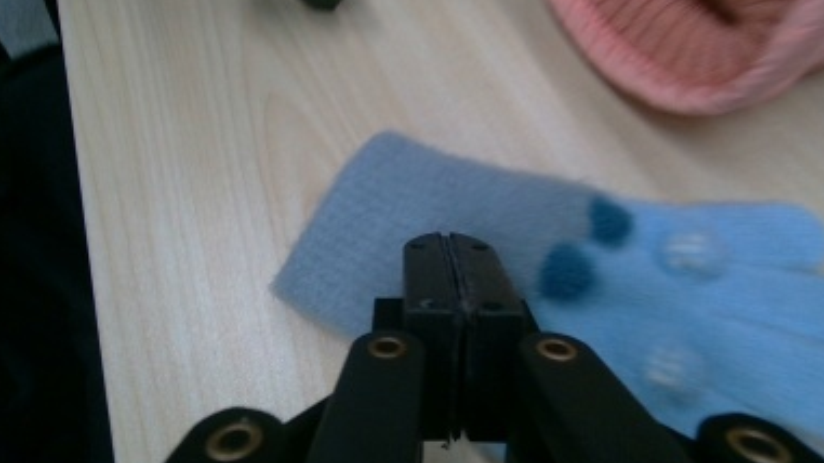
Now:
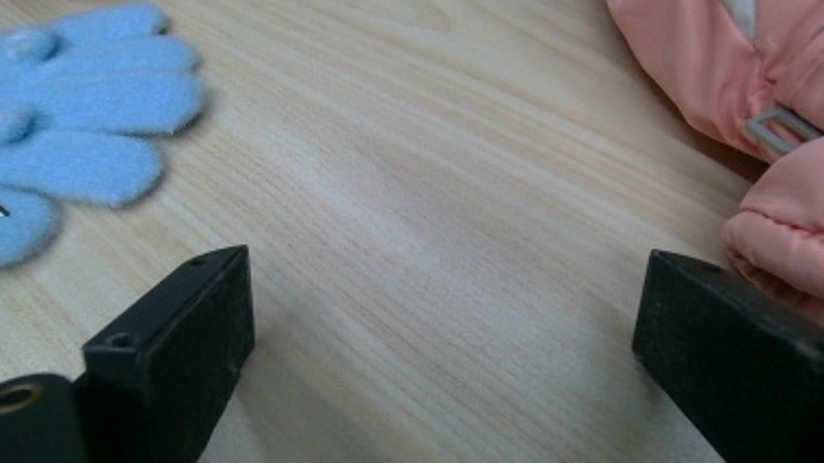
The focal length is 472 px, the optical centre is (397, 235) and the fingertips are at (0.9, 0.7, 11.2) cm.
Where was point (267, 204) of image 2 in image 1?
out of view
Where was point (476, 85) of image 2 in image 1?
out of view
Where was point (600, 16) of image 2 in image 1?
out of view
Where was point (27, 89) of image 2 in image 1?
[692, 323]
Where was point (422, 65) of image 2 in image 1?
out of view
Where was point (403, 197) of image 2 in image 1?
out of view
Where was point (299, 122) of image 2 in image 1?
out of view
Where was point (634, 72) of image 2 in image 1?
out of view
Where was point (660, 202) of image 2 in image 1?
out of view
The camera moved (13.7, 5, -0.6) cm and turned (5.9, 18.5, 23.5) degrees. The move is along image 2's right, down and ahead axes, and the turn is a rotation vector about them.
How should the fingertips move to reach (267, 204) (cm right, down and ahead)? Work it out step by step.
Same point in image 1: out of view, so can't triangulate
Depth by eye: about 11.8 cm
Right of the camera = (x - centre x) * depth / focal length = (267 - 397) * 11.8 / 472 = -3.2 cm
Down from the camera = (y - centre y) * depth / focal length = (204 - 235) * 11.8 / 472 = -0.8 cm
From the fingertips = (right, down, depth) - fingertips = (-3.2, -0.8, 11.8) - (0.9, 0.7, 11.2) = (-4.1, -1.5, 0.6) cm
Would the fingertips close on that exact spot? maybe
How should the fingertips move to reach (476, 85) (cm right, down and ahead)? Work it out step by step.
Same point in image 1: out of view, so can't triangulate
Depth by eye: about 13.9 cm
Right of the camera = (x - centre x) * depth / focal length = (476 - 397) * 13.9 / 472 = 2.3 cm
Down from the camera = (y - centre y) * depth / focal length = (85 - 235) * 13.9 / 472 = -4.4 cm
From the fingertips = (right, down, depth) - fingertips = (2.3, -4.4, 13.9) - (0.9, 0.7, 11.2) = (1.4, -5.1, 2.7) cm
Would the fingertips close on that exact spot? no
